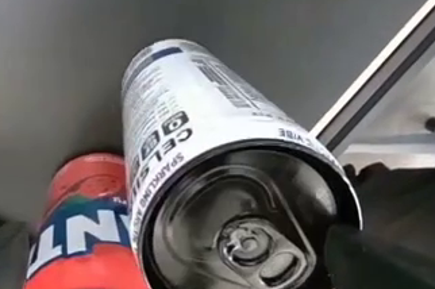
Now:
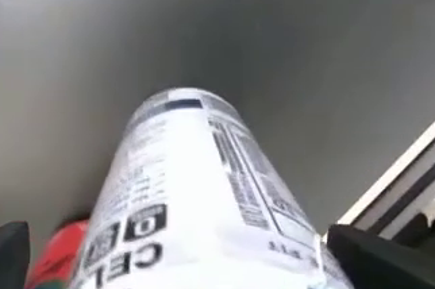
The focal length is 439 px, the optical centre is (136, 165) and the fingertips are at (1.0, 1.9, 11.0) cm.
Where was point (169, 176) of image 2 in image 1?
[178, 96]
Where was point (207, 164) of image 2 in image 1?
[201, 84]
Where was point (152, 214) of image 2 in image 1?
[176, 117]
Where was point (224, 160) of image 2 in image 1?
[212, 80]
